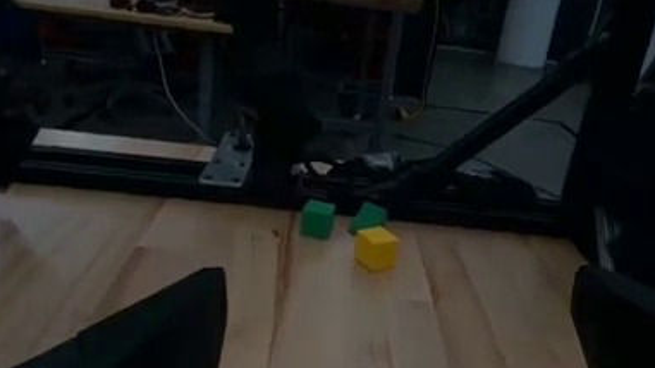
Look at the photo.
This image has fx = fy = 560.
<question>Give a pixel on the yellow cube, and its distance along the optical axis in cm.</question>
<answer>(377, 248), 54.0 centimetres</answer>
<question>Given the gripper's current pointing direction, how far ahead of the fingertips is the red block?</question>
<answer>I'd need a view that shows the red block, and this one doesn't.</answer>
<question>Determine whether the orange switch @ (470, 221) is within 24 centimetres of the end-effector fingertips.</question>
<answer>I can't tell, because I don't see any orange switch.</answer>
